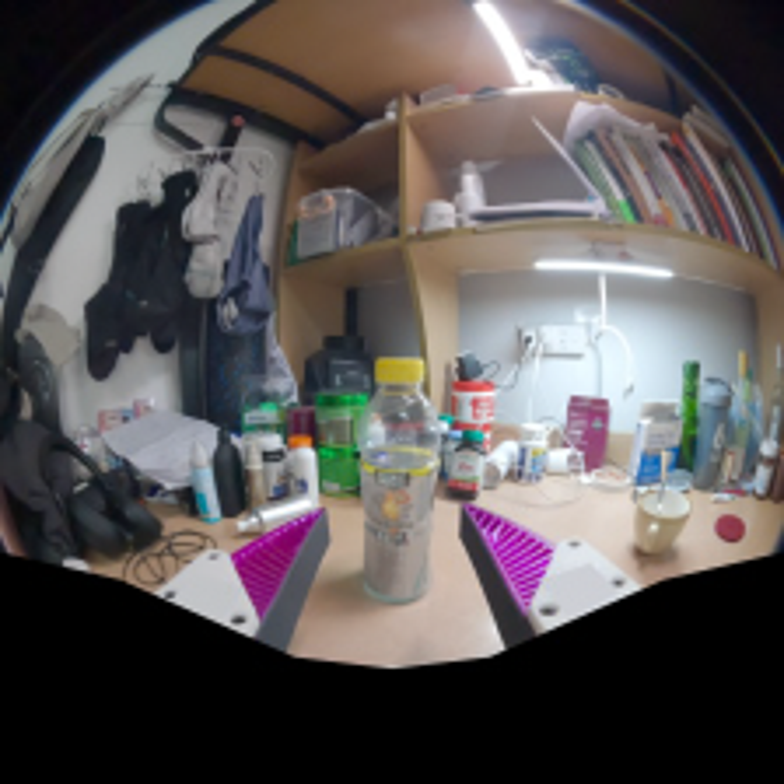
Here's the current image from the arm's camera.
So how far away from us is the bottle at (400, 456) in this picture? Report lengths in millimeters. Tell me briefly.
About 230 millimetres from the camera.

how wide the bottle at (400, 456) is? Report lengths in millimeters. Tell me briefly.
Probably around 59 millimetres.

